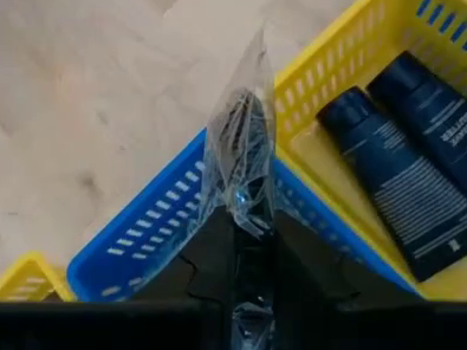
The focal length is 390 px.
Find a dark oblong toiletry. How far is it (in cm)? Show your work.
Location: (439, 227)
Edge pixels: (353, 87), (459, 258)
Apparent span = sqrt((459 - 353)**2 + (258 - 87)**2) = 201 px
Physical span ~ 10.3 cm
Depth = focal length * physical span / apparent span = 390 * 10.3 / 201 = 20.0 cm
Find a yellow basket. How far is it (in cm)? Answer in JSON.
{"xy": [417, 14], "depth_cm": 20.5}
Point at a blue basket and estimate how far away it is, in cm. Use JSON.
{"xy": [142, 238], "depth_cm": 21.0}
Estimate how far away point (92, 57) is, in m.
0.280
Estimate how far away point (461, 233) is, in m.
0.191
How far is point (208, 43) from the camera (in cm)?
25.9
